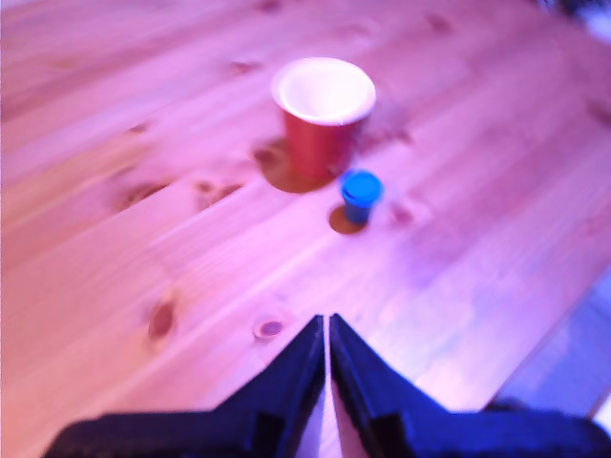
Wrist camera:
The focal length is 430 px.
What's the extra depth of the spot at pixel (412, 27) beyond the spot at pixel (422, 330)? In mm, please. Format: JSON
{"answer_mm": 238}

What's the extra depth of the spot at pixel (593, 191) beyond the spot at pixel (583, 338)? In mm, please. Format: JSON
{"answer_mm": 85}

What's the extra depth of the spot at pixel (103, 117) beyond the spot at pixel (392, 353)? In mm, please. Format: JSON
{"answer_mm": 135}

